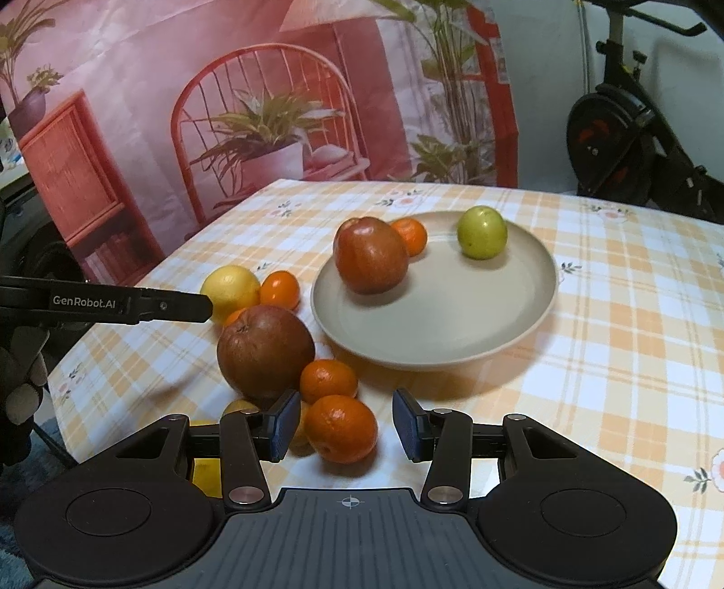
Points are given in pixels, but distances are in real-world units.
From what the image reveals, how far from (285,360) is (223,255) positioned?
0.298 meters

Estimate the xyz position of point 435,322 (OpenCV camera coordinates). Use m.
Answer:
(0.065, 0.004, 0.244)

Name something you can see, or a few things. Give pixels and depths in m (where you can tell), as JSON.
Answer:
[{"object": "plate apple", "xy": [370, 256], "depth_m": 0.256}, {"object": "table apple", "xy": [265, 351], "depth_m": 0.203}, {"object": "yellow fruit", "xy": [204, 471]}]

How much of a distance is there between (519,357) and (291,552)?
0.201m

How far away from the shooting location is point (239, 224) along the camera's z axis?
52.9cm

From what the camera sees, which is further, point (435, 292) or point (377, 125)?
point (377, 125)

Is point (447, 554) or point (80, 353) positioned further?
point (80, 353)

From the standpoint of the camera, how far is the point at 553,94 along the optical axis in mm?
996

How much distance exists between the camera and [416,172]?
0.819m

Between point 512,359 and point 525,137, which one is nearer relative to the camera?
point 512,359

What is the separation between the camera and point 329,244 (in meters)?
0.385

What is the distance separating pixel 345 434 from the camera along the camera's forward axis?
6.35 inches

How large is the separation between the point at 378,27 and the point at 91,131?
2.213 feet

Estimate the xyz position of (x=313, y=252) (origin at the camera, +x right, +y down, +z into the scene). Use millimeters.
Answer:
(-38, -73, 383)

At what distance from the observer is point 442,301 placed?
0.258m

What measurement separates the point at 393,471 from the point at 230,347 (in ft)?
0.411

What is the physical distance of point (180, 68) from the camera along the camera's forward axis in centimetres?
48.6

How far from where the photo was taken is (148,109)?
0.510m
